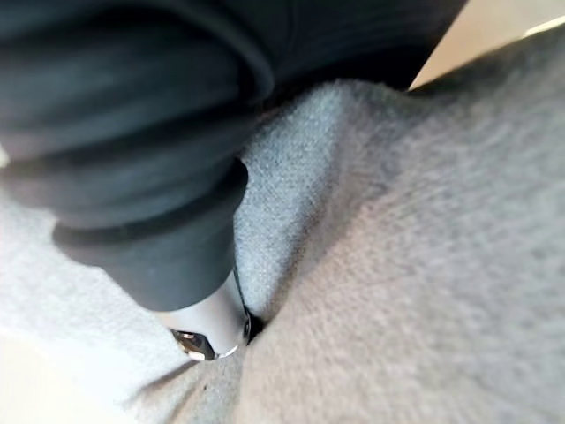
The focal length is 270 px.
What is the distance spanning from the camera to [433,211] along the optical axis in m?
0.055

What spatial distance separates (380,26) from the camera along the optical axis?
0.207ft

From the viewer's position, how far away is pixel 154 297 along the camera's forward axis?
75 millimetres

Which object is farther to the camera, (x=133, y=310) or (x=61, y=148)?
(x=133, y=310)

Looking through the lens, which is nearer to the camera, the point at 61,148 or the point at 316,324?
the point at 61,148

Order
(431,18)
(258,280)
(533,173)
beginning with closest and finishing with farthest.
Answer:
(533,173), (431,18), (258,280)

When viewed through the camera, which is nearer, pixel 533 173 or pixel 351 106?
pixel 533 173

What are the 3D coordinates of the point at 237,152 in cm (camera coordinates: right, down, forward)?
(-1.0, -1.8, 6.7)

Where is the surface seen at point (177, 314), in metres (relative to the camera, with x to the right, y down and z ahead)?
(-0.030, 0.028, 0.080)

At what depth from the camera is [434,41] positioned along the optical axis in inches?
2.70

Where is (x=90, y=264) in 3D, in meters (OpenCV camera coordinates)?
(-0.044, 0.010, 0.063)

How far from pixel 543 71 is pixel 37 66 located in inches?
3.16

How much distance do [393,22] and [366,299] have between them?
0.217 feet

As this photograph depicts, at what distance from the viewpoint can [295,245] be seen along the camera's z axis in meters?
0.081

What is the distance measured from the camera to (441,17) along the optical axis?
0.065 meters

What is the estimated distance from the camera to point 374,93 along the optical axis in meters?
0.074

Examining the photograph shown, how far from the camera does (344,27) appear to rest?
60mm

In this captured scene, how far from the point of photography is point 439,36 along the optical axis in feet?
0.220

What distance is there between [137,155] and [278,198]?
0.128ft

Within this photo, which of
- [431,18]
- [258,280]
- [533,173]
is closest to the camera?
[533,173]

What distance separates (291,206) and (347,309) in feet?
0.104

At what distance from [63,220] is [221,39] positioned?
0.049 meters

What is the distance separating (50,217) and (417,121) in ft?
0.334
